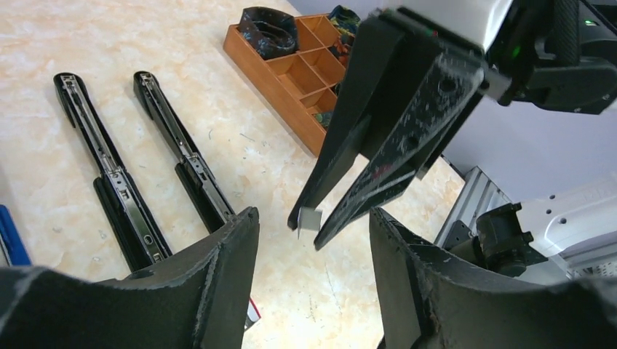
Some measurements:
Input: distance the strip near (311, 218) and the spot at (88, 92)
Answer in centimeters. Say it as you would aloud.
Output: Thirty-eight centimetres
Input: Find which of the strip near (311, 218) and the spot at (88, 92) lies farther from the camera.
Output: The spot at (88, 92)
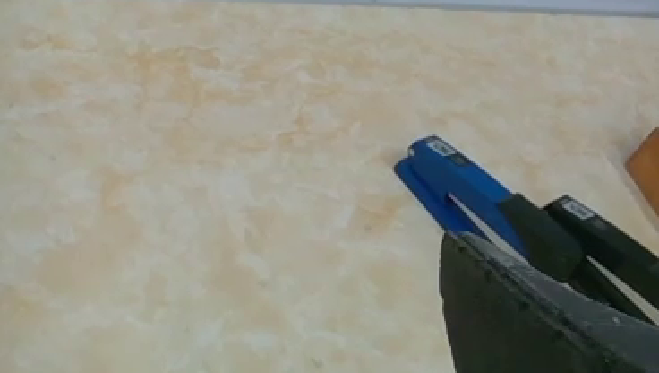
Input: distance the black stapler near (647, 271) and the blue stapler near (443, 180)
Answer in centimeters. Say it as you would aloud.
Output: Fifteen centimetres
